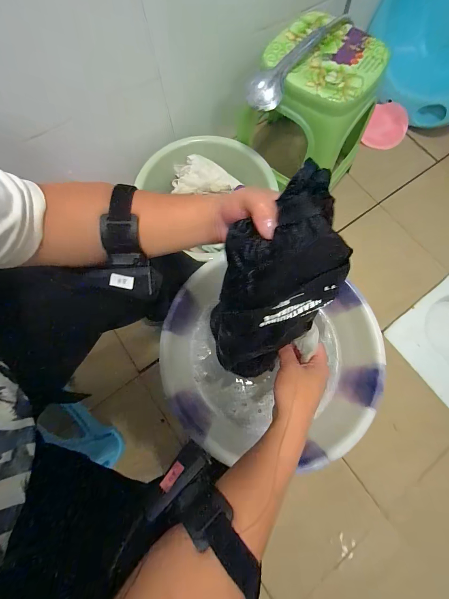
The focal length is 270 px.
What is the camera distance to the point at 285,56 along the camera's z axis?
0.524m

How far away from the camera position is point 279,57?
0.536 m

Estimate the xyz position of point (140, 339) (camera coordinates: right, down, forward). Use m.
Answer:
(-0.216, 0.096, 0.728)

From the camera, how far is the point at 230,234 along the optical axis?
0.217 metres

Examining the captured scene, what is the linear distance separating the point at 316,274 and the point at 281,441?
16.6 cm

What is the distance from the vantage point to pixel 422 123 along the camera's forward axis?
0.829m

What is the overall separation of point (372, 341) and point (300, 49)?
0.629 meters

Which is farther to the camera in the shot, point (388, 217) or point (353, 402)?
point (388, 217)

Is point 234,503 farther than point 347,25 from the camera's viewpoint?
No

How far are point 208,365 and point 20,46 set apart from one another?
0.769m

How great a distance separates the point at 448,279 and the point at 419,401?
0.372 metres

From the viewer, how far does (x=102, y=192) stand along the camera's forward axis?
0.860ft

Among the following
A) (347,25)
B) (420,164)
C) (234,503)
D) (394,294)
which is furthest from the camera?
(420,164)

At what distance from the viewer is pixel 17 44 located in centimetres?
50.3

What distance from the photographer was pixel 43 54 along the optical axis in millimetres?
525

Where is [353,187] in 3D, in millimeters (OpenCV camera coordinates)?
(412, -363, 823)

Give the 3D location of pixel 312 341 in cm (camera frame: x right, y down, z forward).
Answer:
(9.6, 4.2, 29.6)

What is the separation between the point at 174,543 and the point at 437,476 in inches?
27.76

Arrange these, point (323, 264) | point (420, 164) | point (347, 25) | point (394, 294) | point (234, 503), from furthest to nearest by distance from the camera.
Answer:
point (420, 164) → point (394, 294) → point (347, 25) → point (234, 503) → point (323, 264)

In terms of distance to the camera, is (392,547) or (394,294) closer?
(392,547)

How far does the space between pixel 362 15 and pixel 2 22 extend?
89.2cm

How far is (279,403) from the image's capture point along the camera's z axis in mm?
286

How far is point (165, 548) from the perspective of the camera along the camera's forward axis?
9.02 inches
